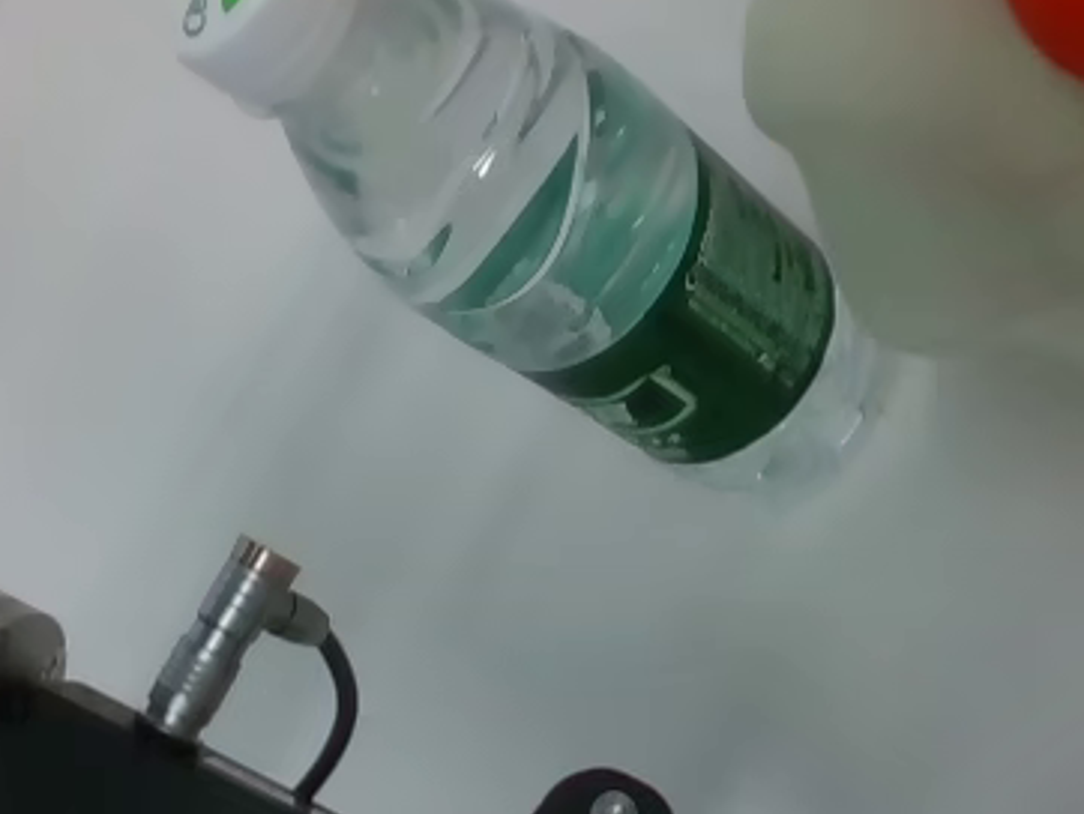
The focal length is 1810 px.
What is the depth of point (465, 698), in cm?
45.4
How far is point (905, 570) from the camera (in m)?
0.387
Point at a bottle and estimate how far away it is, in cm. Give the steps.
Location: (483, 154)
Edges: (435, 318), (606, 62)
Size in the image = √((606 - 435)² + (318 - 62)²) = 308 px
Actual size ≈ 5.6 cm
Depth = focal length × actual size / size in the image = 1810 × 5.6 / 308 = 32.9 cm
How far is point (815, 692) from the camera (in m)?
0.391
